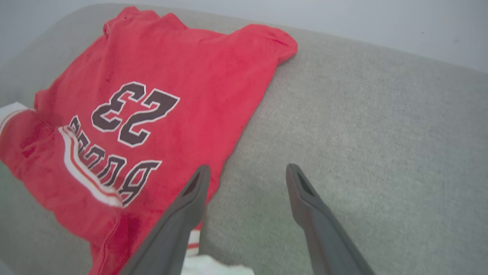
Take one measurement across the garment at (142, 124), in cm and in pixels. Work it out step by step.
Actual size ≈ 33.4 cm
Edge pixels: (44, 206), (261, 25)
Size in pixels = √((261 − 44)² + (206 − 25)²) = 283 px
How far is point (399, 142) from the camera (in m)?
0.192
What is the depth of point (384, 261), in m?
0.149
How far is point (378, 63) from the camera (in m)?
0.255
